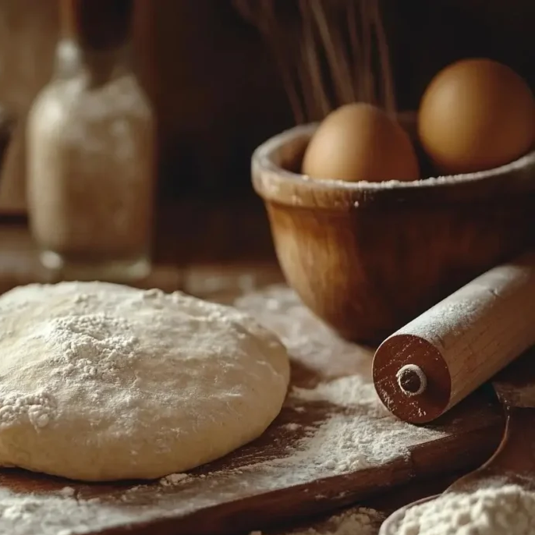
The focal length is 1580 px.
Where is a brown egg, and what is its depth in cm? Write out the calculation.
Location: (360, 147)
Opposite edges: (307, 144), (414, 150)
Size in the image = sqrt((414 - 307)^2 + (150 - 144)^2) = 107 px
Real size: about 4.9 cm
Depth = focal length * real size / size in the image = 1580 * 4.9 / 107 = 72.4 cm
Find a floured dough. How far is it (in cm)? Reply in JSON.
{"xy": [88, 380], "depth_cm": 64.9}
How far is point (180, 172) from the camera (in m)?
1.065
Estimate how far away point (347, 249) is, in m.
0.719
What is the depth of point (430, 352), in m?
0.653
